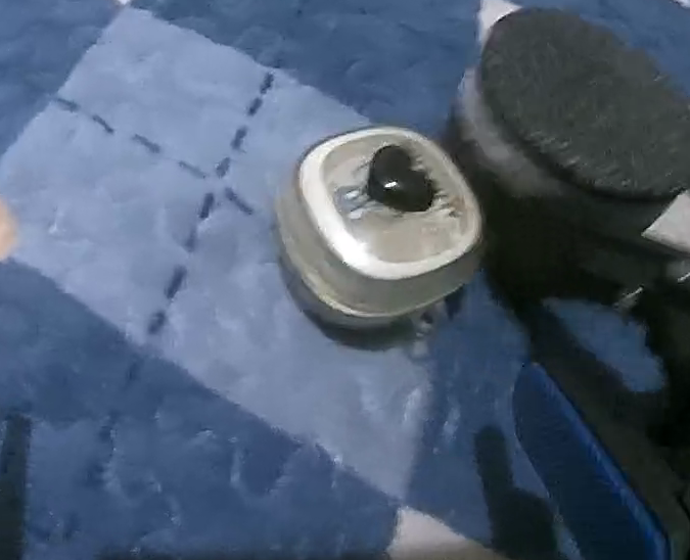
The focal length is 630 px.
Need the farther of the point at (183, 173) and the point at (619, 516) from the camera. -> The point at (183, 173)
Depth reading at the point at (364, 385) in millimetres? -> 151 millimetres
Need depth of the point at (632, 236) from the camera. Give it in millimetres. -> 139 millimetres
depth from camera for the point at (35, 115)
Give it in millimetres. -> 165 millimetres
Give the depth of the point at (247, 222) relative to the camera. Give it in millimetres. -> 167 millimetres
